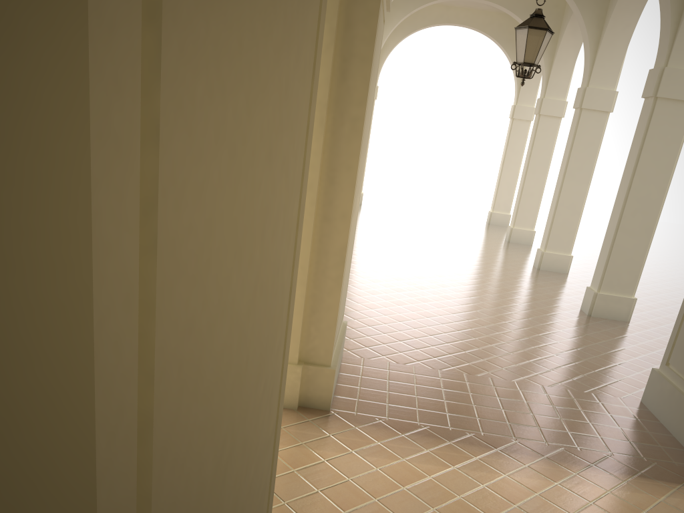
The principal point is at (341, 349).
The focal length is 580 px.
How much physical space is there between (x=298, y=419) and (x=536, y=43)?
563cm

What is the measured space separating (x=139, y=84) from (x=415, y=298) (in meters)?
9.39

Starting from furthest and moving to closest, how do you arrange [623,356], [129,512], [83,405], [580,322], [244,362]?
[580,322]
[623,356]
[244,362]
[129,512]
[83,405]

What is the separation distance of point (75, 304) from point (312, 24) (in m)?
1.23

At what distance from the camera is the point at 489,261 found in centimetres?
1397

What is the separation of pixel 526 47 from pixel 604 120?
6.43 metres

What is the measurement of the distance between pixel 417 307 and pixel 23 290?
8905mm

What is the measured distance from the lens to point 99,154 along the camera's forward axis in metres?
0.49

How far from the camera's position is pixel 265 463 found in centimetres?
186

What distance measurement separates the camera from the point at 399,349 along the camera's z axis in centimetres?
733

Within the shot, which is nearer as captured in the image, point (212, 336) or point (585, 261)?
point (212, 336)

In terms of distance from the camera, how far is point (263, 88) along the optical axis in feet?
3.43

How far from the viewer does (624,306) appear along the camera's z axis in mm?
10138

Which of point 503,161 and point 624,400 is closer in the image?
point 624,400

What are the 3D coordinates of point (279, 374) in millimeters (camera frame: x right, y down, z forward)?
(-199, 78, 1865)

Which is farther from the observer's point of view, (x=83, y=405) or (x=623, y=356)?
(x=623, y=356)

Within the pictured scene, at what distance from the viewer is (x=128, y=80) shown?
52 centimetres

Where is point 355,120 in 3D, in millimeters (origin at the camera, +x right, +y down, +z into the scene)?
(104, -1823, 4651)

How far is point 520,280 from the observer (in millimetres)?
12372

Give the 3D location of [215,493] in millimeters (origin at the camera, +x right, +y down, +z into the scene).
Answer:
(-253, 288, 1168)

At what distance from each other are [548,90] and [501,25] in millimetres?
4516

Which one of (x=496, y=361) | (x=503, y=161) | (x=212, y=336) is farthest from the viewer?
(x=503, y=161)

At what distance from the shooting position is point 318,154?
467 centimetres
